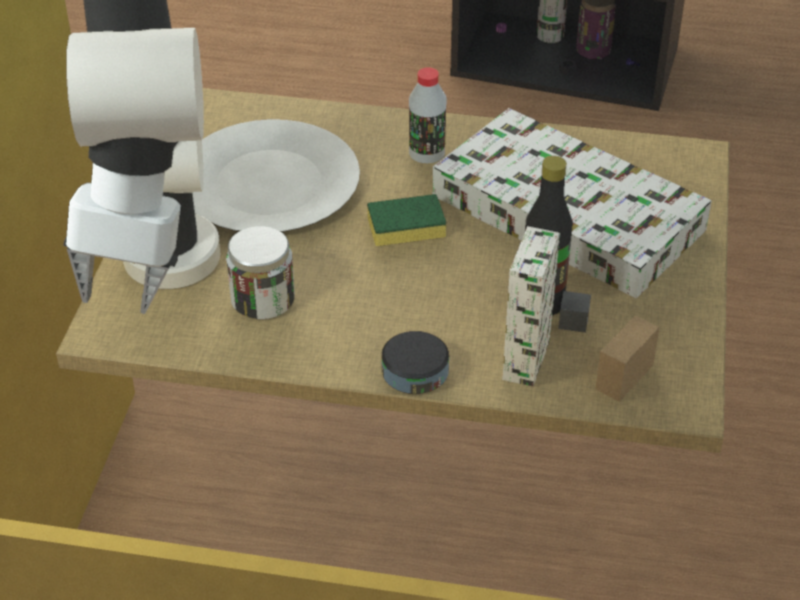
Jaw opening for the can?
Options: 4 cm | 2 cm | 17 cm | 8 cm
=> 8 cm
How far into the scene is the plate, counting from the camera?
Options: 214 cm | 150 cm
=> 214 cm
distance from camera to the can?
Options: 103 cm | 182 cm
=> 182 cm
